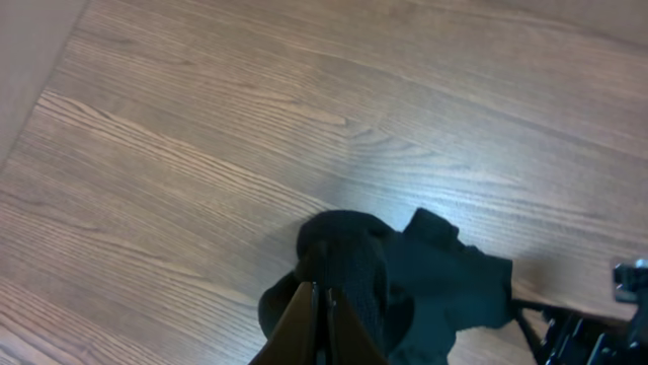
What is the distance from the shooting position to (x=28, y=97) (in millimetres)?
518

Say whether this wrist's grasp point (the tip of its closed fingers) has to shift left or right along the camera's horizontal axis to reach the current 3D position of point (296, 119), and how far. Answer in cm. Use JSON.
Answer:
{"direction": "left", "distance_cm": 4.2}

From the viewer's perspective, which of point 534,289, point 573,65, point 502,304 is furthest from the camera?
point 573,65

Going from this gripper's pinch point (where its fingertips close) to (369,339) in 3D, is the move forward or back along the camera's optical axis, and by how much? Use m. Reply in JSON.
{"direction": "back", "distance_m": 0.033}

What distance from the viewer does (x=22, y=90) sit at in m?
0.520

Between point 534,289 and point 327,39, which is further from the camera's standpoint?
point 327,39

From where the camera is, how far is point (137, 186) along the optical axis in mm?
486

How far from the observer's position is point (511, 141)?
1.514ft

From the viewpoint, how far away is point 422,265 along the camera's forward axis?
1.302 feet

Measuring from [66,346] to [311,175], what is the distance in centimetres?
42.3

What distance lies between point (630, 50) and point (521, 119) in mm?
186

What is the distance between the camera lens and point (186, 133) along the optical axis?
1.617ft

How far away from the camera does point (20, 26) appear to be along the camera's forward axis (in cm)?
53.6

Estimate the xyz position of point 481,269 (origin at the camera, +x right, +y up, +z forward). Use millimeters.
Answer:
(194, -107, 407)

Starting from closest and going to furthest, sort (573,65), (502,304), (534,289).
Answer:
(502,304), (534,289), (573,65)

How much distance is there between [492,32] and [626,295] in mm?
378

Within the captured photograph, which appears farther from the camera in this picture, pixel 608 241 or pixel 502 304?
pixel 608 241

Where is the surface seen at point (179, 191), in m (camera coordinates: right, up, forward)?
(-0.213, -0.011, 0.482)

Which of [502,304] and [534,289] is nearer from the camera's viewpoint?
[502,304]

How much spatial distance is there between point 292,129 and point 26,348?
1.605 ft

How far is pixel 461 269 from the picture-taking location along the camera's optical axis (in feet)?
1.316

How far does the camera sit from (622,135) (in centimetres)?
45.3

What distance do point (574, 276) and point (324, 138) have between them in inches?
15.15

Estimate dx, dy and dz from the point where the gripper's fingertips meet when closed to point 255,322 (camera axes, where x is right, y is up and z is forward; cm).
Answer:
(-9.4, -15.8, 35.5)

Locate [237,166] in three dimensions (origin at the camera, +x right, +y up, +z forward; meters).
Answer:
(-0.128, 0.024, 0.481)

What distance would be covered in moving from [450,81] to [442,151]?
10.5 centimetres

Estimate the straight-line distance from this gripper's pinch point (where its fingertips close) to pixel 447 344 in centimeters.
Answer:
35.6
